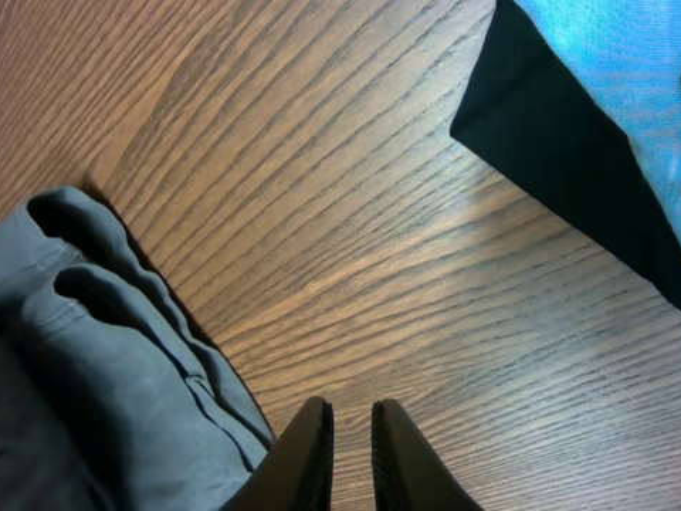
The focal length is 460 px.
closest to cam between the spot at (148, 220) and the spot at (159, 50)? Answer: The spot at (159, 50).
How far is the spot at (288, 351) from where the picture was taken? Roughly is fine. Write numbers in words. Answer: Twenty-five centimetres.
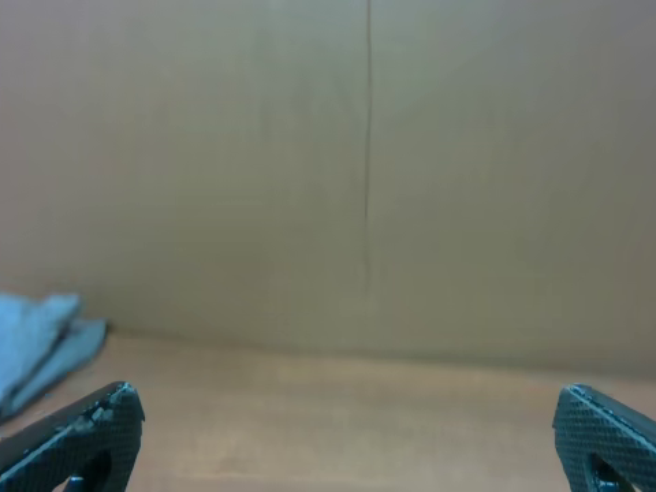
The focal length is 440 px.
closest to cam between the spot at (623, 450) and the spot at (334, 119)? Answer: The spot at (623, 450).
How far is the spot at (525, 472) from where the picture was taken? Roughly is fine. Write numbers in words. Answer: Forty-two centimetres.
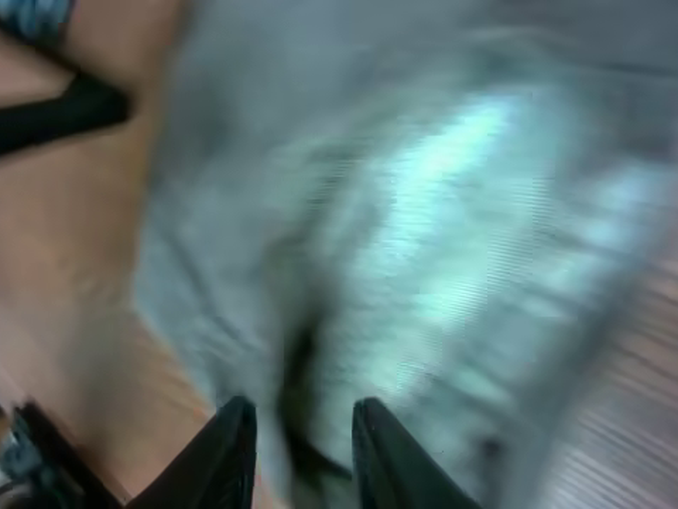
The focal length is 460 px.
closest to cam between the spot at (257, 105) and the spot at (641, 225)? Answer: The spot at (641, 225).
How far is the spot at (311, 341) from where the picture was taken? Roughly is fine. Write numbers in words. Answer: Twenty-seven centimetres.
